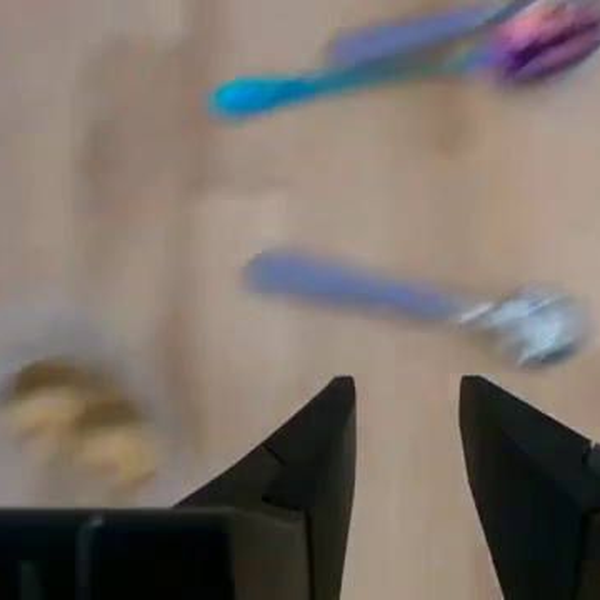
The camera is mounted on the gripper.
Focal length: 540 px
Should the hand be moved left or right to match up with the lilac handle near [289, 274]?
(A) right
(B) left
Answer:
B
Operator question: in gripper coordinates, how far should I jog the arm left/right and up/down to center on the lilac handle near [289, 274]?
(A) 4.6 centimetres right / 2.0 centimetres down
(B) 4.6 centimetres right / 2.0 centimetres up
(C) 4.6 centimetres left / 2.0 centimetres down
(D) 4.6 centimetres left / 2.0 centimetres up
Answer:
C
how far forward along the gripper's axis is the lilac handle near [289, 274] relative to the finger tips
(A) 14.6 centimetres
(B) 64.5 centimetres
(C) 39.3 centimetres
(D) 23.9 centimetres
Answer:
A
